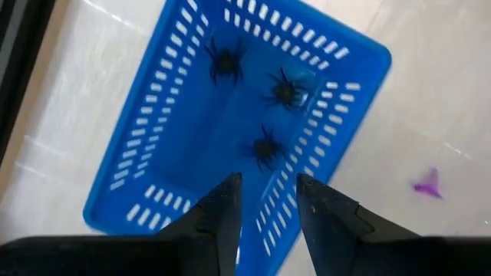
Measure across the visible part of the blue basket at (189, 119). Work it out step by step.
Actual size ≈ 11.3 cm
Opposite edges: (131, 88), (334, 169)
Size in the image = √((334 − 131)² + (169 − 88)²) = 219 px
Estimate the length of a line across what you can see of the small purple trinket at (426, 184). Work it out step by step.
Actual size ≈ 2.0 cm
Opposite edges: (413, 187), (437, 183)
Size in the image = √((437 − 413)² + (187 − 183)²) = 24 px
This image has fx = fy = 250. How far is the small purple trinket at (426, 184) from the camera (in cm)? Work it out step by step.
Depth = focal length × actual size ÷ size in the image = 250 × 2.0 ÷ 24 = 20.8 cm
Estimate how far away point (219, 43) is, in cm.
17.0
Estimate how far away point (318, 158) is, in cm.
14.7
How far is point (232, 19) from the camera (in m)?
0.158
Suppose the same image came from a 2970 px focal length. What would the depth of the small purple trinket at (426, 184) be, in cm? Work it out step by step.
Depth = focal length × actual size ÷ size in the image = 2970 × 2.0 ÷ 24 = 247.5 cm
